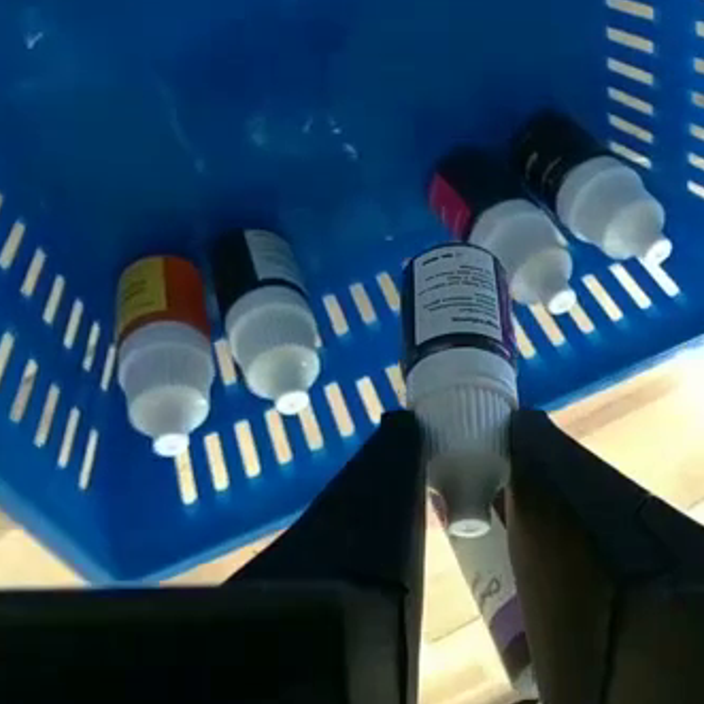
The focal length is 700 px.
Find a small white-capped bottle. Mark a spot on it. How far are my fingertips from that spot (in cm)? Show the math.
Where the fingertips would meet: at (478, 451), depth: about 10.9 cm
Small white-capped bottle: at (260, 290), depth: about 13.6 cm
Forward = object depth - fingertip depth = 13.6 - 10.9 = 2.7 cm
Right of the fingertips: about -4.0 cm
Down from the fingertips: about -2.7 cm
Total distance = sqrt(forward^2 + right^2 + down^2) = sqrt(2.7^2 + (-4.0)^2 + (-2.7)^2) = 5.5 cm
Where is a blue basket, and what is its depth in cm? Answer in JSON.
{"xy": [24, 113], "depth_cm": 12.6}
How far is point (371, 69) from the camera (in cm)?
14.5
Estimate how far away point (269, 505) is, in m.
0.139
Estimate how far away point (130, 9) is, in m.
0.123
